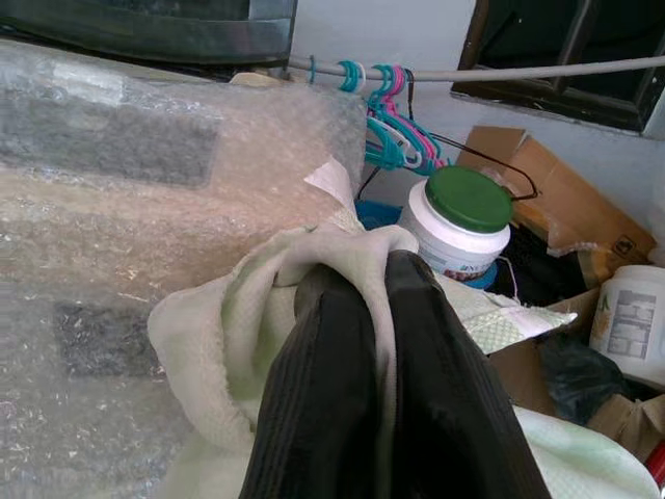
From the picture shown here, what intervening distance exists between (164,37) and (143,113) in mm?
329

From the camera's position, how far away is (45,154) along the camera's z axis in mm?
223

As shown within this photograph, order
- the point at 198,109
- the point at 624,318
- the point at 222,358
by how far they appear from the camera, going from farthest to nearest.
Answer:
1. the point at 624,318
2. the point at 198,109
3. the point at 222,358

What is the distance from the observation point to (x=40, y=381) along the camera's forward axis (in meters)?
0.216

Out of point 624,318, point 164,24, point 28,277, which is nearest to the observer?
point 28,277

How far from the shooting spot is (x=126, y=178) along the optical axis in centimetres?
23.2

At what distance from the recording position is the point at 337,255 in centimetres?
7.9

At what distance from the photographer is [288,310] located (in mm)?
92

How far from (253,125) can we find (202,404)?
226mm

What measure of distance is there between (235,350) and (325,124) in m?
0.246

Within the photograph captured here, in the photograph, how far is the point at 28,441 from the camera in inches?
8.43

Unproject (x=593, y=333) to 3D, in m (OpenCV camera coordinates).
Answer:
(0.453, 0.158, 0.733)

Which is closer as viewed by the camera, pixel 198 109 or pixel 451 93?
pixel 198 109

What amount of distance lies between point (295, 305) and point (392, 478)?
0.036 m

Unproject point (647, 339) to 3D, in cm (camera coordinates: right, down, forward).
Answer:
(49.8, 15.4, 66.9)

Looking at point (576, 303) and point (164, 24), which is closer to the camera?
point (164, 24)

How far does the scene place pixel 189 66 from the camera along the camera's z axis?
54.1cm

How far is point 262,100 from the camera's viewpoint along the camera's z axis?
0.296 meters

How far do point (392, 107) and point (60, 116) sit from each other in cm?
51.9

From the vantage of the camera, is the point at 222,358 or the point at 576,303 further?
the point at 576,303

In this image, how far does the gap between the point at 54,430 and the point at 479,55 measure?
92.7cm

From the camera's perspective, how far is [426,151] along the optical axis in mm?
638

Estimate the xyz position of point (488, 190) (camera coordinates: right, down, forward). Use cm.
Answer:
(21.4, -7.1, 58.2)
